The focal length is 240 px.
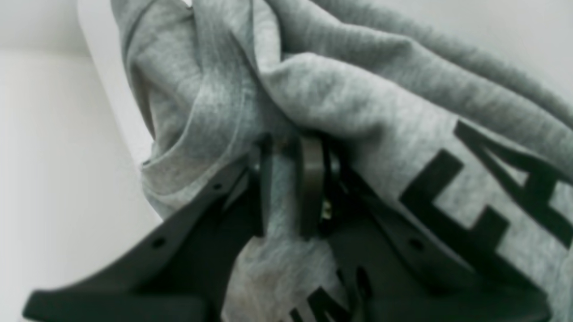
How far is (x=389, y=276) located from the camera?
0.062 m

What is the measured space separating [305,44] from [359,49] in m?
0.023

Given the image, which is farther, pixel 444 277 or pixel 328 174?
pixel 328 174

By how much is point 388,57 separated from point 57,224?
22.10 inches

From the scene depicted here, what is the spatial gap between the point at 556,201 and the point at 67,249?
0.576 meters

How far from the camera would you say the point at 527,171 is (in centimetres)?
7.2

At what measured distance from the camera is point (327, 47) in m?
0.102

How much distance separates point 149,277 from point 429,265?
0.060m

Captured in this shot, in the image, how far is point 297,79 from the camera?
3.57 inches

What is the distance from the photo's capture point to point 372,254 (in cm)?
7.1

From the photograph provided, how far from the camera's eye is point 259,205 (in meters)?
0.091

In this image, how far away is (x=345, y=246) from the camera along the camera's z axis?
0.088 meters

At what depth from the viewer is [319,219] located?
0.098 m

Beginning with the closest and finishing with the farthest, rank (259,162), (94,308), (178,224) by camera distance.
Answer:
(94,308), (178,224), (259,162)

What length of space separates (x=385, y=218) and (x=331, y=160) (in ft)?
0.095

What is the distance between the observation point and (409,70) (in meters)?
0.091

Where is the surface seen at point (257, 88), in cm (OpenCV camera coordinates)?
(-1.5, -3.4, 11.0)

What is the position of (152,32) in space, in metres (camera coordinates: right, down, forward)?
(-0.069, -0.065, 0.119)

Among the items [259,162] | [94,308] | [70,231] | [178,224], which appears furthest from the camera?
[70,231]

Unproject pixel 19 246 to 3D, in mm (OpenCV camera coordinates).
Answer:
(-430, 132, 375)

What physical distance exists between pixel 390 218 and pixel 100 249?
1.712ft

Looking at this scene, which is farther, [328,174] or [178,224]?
[328,174]
